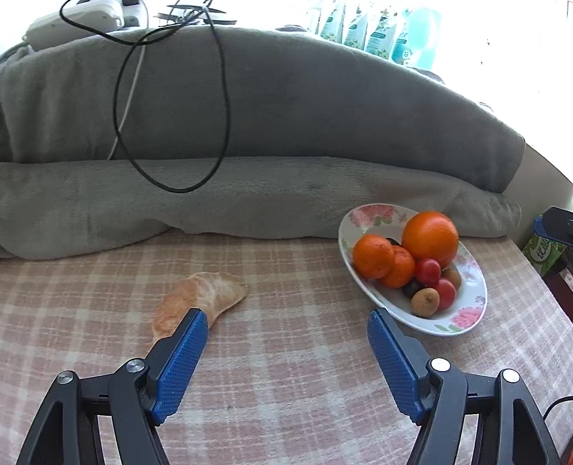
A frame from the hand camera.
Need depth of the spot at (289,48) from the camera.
It's 201 mm away.
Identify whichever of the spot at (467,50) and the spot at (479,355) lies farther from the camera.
The more distant is the spot at (467,50).
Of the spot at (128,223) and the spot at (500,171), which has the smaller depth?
That's the spot at (128,223).
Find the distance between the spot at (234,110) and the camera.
228 mm, roughly.
